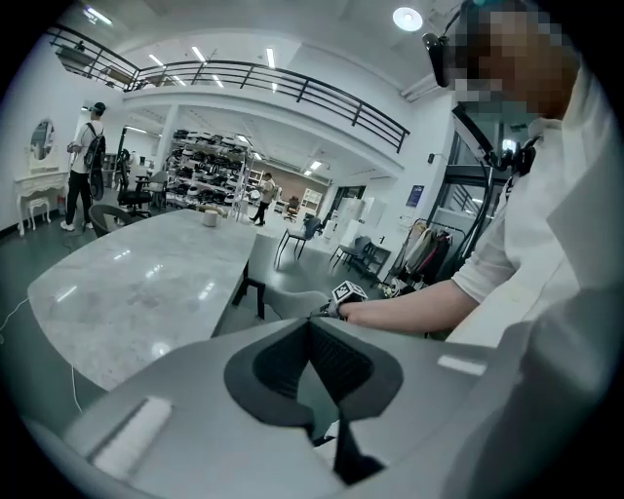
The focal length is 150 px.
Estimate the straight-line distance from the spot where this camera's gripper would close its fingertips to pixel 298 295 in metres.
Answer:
0.560

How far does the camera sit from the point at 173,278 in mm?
367

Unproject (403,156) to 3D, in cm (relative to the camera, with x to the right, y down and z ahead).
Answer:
(218.8, -213.6, 276.4)

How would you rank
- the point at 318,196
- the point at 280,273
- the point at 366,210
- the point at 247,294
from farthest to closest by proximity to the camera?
the point at 318,196 → the point at 366,210 → the point at 280,273 → the point at 247,294

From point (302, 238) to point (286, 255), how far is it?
1.525 feet

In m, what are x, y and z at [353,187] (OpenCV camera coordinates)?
(1.458, -1.990, 4.541)

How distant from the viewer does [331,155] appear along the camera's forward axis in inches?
147.55

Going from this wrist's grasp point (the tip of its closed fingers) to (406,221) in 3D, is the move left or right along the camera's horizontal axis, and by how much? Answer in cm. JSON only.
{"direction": "right", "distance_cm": 182.4}

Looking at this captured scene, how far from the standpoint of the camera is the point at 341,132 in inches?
92.90

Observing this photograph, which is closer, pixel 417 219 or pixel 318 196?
pixel 417 219

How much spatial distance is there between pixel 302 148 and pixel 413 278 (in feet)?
14.478

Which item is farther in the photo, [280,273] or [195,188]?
[195,188]

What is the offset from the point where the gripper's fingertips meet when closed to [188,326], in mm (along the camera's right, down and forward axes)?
(-296, 134, 160)

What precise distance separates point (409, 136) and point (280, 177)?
4160 mm

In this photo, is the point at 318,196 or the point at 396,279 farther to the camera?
the point at 318,196

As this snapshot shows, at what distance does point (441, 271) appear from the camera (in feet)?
4.742

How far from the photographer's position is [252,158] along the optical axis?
2.953 meters

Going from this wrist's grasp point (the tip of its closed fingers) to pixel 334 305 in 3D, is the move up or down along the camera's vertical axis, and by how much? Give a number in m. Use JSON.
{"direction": "down", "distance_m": 0.114}

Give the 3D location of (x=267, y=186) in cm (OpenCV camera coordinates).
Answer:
(-112.8, -167.2, 376.4)

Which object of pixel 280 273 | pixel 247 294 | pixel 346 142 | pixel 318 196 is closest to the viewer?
pixel 247 294

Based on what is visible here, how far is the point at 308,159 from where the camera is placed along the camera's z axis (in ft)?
14.253

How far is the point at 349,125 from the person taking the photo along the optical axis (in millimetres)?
2354

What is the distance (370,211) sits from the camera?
3178 mm

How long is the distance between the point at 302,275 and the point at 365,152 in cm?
268.4

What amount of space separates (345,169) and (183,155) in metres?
4.326

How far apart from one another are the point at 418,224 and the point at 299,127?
2.760 m

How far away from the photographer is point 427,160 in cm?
212.4
